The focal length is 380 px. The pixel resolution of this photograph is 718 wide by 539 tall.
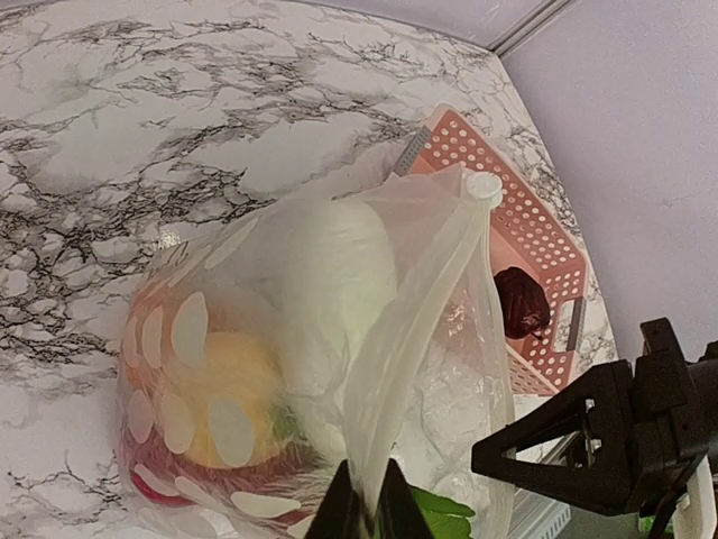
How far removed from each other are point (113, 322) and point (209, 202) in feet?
0.428

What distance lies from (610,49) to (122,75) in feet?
2.564

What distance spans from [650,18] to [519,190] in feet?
1.622

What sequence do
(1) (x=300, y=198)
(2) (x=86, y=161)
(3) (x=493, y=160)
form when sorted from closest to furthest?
(2) (x=86, y=161) → (1) (x=300, y=198) → (3) (x=493, y=160)

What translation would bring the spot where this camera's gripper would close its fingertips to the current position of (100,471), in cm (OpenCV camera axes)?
(-19.7, 9.0, 11.4)

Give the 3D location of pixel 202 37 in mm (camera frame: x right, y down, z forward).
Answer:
(-185, -271, 343)

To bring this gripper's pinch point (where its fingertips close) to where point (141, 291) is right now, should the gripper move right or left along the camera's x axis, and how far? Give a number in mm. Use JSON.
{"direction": "left", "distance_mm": 172}

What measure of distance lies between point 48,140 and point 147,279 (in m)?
0.166

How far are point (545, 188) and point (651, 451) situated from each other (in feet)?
1.960

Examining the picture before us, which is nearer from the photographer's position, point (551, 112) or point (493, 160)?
point (493, 160)

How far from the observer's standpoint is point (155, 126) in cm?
29.6

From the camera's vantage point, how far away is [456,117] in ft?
1.273

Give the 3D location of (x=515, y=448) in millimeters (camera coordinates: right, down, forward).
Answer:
(77, 88, 172)

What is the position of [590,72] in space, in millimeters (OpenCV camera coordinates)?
(438, -399, 575)

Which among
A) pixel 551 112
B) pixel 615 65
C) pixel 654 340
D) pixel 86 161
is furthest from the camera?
pixel 551 112

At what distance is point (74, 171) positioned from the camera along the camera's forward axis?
0.249 metres

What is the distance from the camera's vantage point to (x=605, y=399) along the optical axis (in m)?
0.142

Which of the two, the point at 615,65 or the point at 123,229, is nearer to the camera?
the point at 123,229

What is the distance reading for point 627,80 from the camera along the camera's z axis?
52.1 centimetres

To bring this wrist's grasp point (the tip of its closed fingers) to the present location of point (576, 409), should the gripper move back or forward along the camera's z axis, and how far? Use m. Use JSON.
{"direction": "forward", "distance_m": 0.068}

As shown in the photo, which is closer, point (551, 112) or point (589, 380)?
point (589, 380)

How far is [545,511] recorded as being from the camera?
415 millimetres

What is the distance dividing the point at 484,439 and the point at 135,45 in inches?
18.34

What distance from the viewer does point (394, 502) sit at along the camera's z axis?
0.071 meters

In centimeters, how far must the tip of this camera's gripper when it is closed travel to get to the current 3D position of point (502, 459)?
10.0

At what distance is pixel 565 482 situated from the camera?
0.430ft

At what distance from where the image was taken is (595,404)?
0.474 ft
